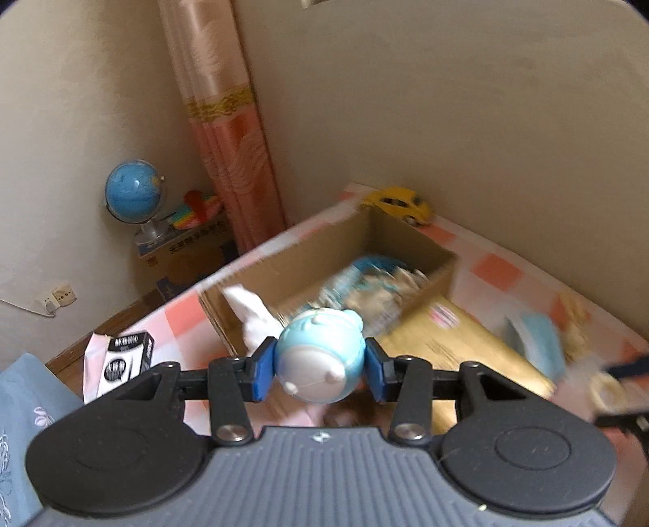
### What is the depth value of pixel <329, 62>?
Maybe 44.5 cm.

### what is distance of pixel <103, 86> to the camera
I'd say 67.9 cm.

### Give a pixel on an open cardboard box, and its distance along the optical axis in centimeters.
<409, 243>, 33.2 cm

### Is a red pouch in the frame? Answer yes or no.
no

